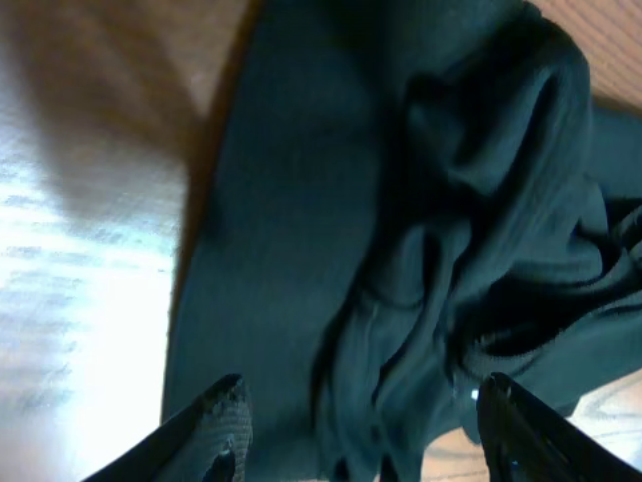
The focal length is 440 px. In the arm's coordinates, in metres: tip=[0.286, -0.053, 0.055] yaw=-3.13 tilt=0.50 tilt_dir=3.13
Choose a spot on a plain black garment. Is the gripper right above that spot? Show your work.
Plain black garment: pixel (304, 216)
Spot straight below the gripper: (278, 274)
Gap right in the image ≈ 0.011 m
Gap up in the image ≈ 0.018 m
Image right, in the arm's axes = (cos(yaw), sin(yaw)) = (cos(-3.13), sin(-3.13)) = (-1.000, -0.012)
Image up, in the arm's axes = (-sin(yaw), cos(yaw)) = (0.012, -1.000)
Move = gap right * image right + gap up * image up = 0.011 * (-1.000, -0.012) + 0.018 * (0.012, -1.000) = (-0.011, -0.018) m
Target = tip + move = (0.286, -0.053) + (-0.011, -0.018) = (0.275, -0.071) m
Length of the move = sqrt((-0.011)^2 + (-0.018)^2) = 0.021 m
Lined up (within 0.02 m)? 0.021 >= 0.02, so no
